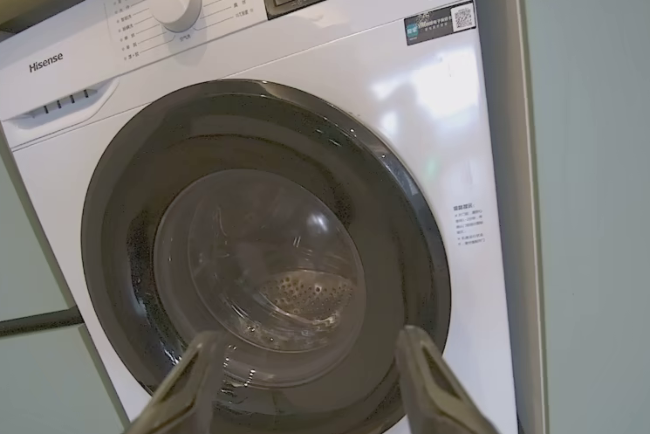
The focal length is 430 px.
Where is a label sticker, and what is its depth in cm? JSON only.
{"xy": [449, 20], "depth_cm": 41.6}
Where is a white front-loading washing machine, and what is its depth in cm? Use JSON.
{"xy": [251, 144], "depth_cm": 47.5}
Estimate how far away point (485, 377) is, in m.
0.539
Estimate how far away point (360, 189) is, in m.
0.457
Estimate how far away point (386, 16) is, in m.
0.429
